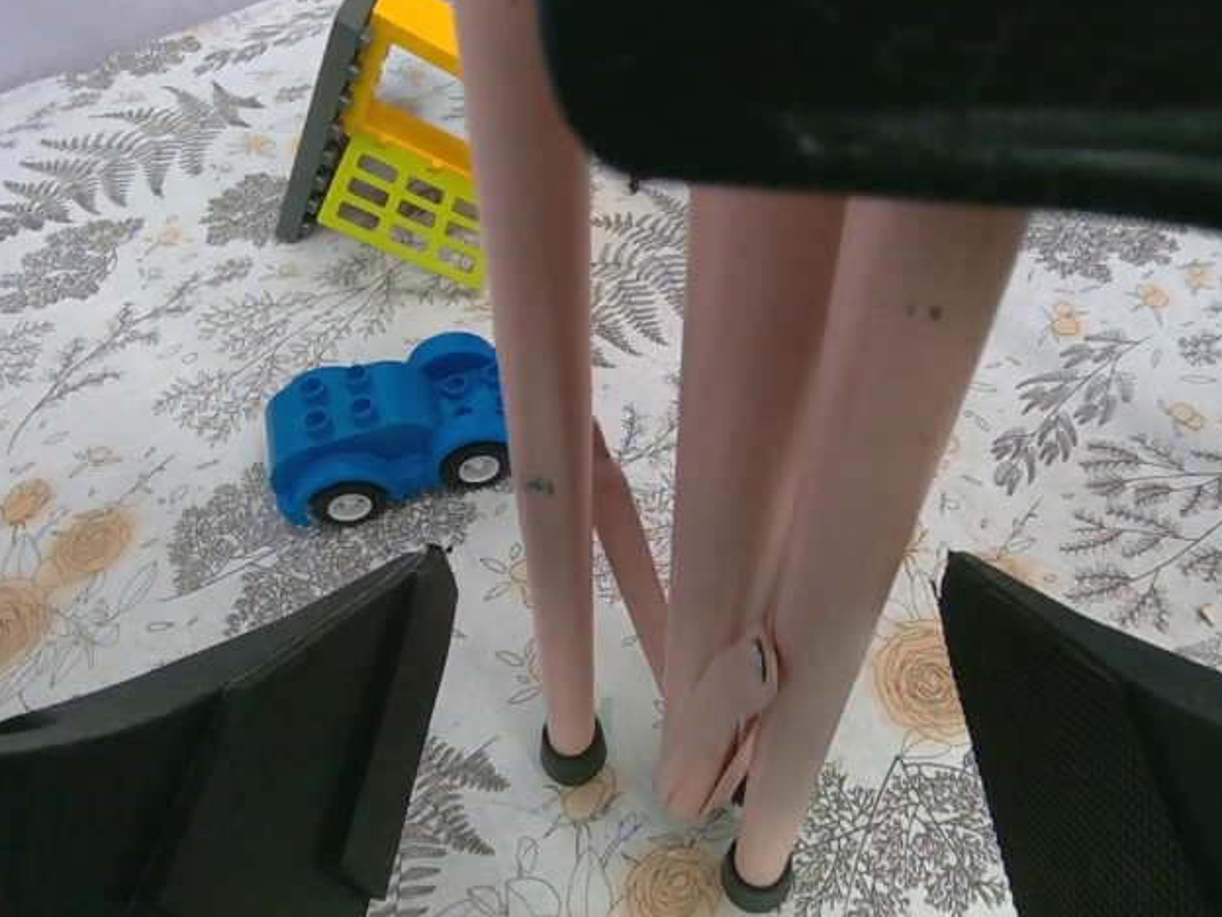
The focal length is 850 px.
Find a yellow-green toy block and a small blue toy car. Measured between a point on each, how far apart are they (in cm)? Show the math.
Yellow-green toy block: at (376, 206), depth ≈ 37.0 cm
Small blue toy car: at (386, 428), depth ≈ 29.7 cm
Difference in the image plane ≈ 10.5 cm
Depth difference = 37.0 − 29.7 = 7.3 cm
Distance = √(difference in the image plane² + depth difference²) = √(10.5² + 7.3²) = 12.8 cm
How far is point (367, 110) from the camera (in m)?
0.383
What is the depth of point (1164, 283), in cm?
38.2
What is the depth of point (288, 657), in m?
0.093
